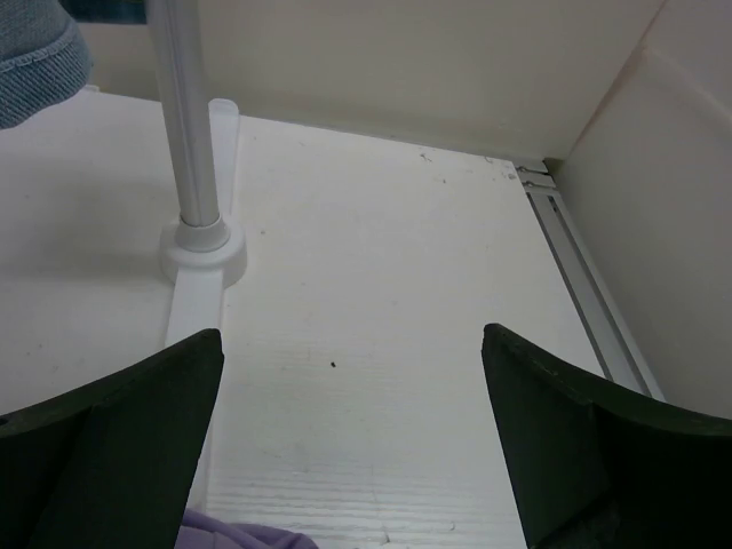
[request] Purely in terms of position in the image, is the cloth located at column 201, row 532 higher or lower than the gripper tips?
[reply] lower
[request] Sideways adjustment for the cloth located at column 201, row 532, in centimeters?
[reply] left: 6.5cm
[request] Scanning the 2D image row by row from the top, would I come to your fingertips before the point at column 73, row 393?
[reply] yes
